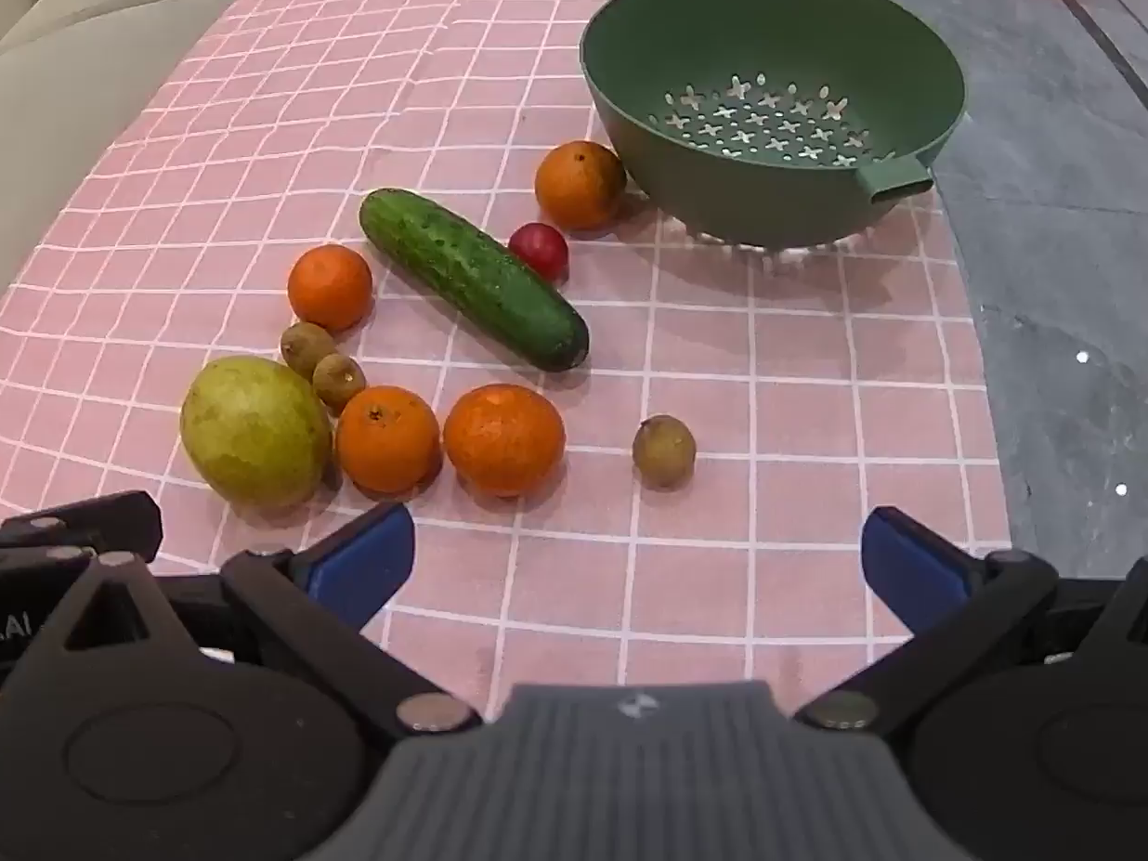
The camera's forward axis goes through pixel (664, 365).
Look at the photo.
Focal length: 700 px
From the gripper camera's point of view, where exactly is the green colander? Please answer with x, y, z in inches using the axes x right, y down, z forward. Answer: [3.3, -6.1, 16.6]
Give the 3D coordinates of the cucumber relative to the camera origin, in inches, with the axis convention x right, y down, z forward. Answer: [-2.4, -0.9, 11.7]
